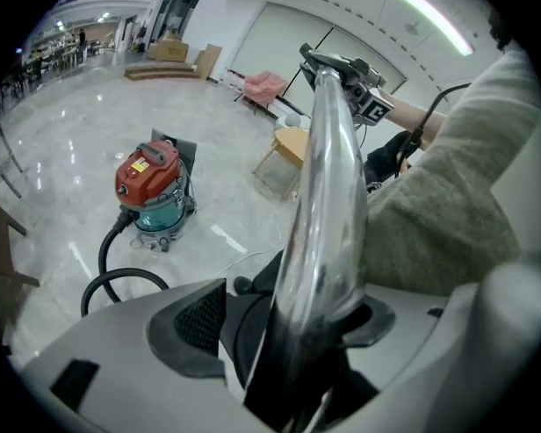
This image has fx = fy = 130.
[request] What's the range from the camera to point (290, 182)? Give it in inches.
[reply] 60.1 in, roughly.
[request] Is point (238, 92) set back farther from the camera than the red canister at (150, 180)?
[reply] yes
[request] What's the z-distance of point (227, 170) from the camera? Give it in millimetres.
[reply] It's 1130 mm away.
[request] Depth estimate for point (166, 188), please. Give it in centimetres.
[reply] Around 44.4 cm.
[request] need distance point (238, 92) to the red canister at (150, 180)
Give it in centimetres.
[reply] Around 330.8 cm, point to point.
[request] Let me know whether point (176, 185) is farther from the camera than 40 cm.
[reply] yes
